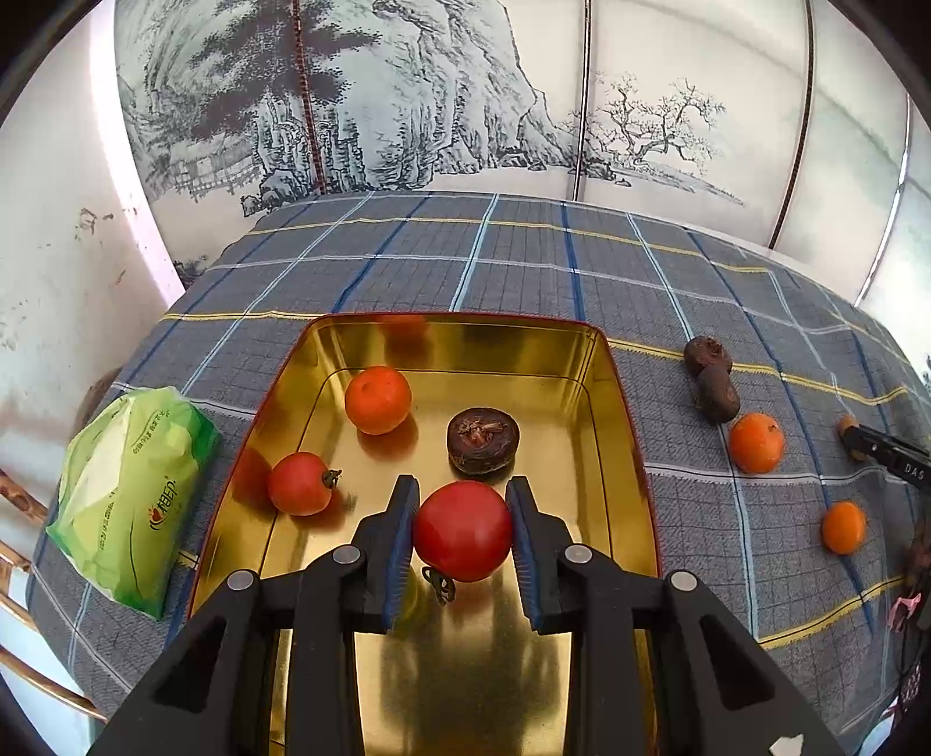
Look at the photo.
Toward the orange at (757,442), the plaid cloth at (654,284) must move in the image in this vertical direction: down.
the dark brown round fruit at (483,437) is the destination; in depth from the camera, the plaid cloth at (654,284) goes closer
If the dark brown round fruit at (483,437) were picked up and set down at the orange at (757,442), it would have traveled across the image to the right.
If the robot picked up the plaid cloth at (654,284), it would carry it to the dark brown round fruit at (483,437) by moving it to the left in the frame.
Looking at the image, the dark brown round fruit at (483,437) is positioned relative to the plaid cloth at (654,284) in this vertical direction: down.
